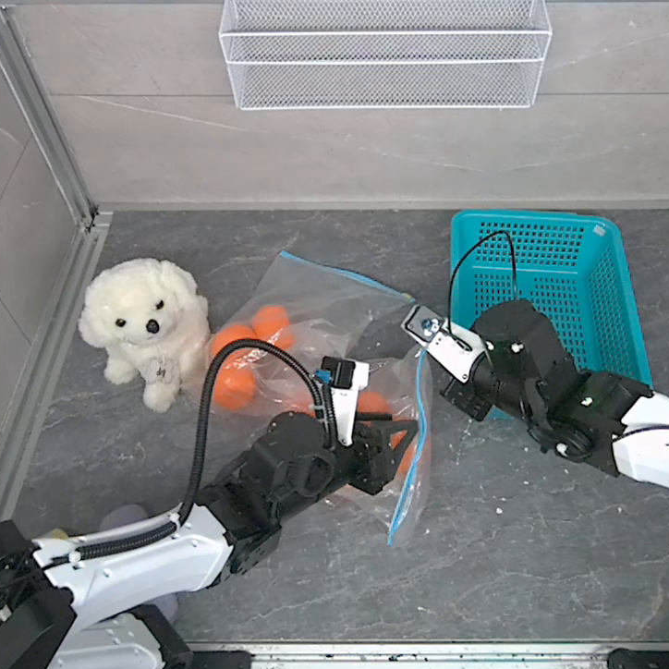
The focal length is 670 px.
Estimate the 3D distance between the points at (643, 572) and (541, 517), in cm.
13.3
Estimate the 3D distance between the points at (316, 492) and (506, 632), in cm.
30.8
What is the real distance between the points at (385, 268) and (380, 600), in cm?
51.5
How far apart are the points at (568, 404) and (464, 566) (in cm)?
34.5
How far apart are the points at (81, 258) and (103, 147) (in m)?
0.204
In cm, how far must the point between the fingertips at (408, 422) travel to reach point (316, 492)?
16.1
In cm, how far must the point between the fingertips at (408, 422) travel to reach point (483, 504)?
18.0
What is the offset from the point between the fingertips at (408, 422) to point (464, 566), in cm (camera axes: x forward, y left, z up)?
2.3, -7.0, -18.5
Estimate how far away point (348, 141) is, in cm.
116.3
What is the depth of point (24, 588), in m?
0.469
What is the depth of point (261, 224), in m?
1.213
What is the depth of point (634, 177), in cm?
121.9
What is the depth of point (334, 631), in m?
0.794
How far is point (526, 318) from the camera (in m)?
0.623
